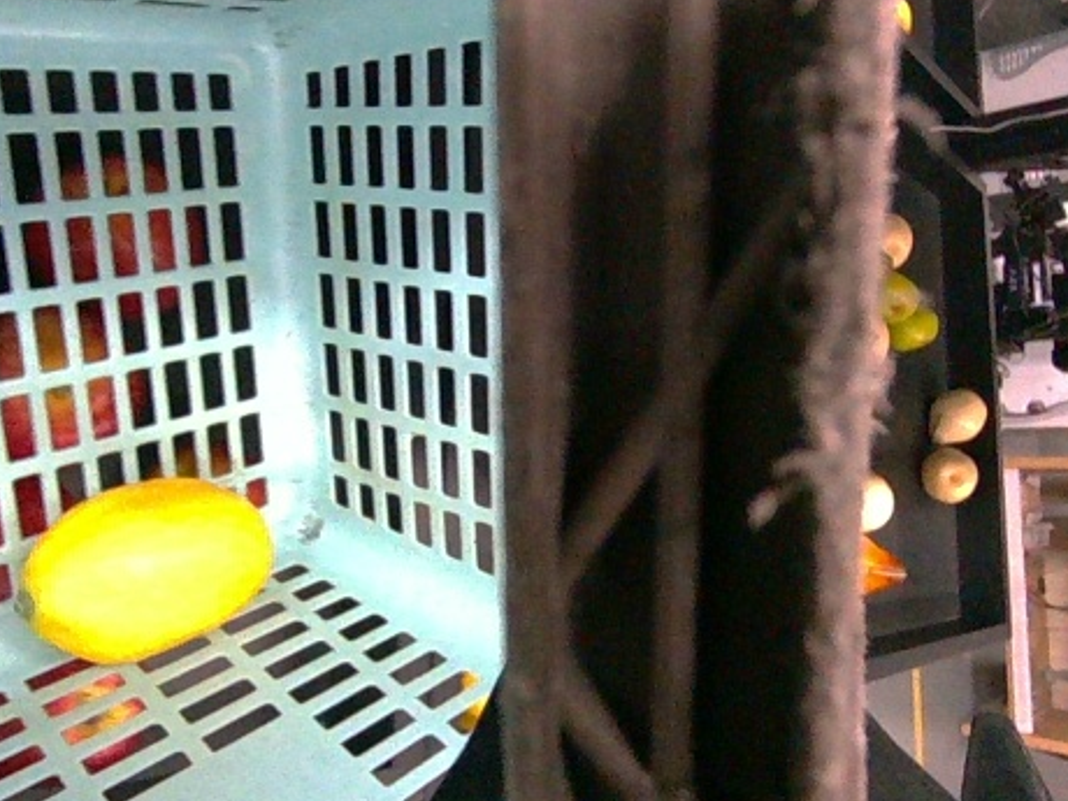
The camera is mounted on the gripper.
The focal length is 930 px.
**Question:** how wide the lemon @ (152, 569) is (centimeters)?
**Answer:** Approx. 6 centimeters

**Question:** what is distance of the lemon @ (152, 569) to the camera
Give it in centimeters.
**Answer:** Approx. 30 centimeters

